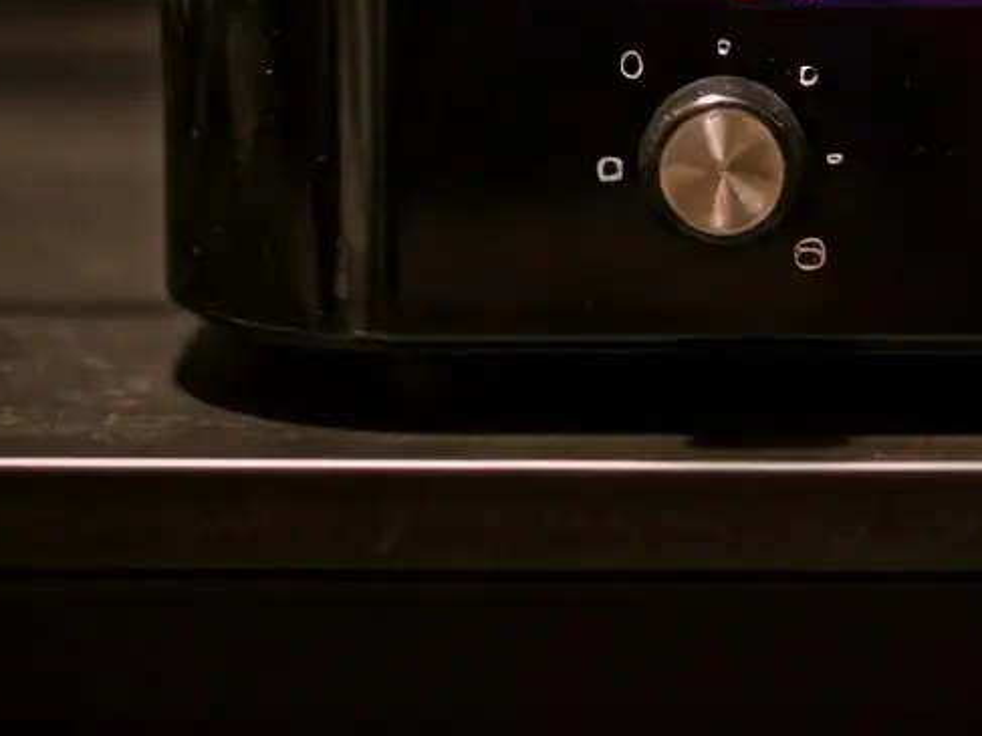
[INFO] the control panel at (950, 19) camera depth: 84.5 cm
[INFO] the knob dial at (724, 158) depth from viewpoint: 83.5 cm
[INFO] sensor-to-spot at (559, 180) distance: 84.3 cm
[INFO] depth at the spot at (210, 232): 85.8 cm
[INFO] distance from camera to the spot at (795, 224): 84.4 cm
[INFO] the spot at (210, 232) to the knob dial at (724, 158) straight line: 9.2 cm
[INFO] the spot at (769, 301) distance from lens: 84.4 cm
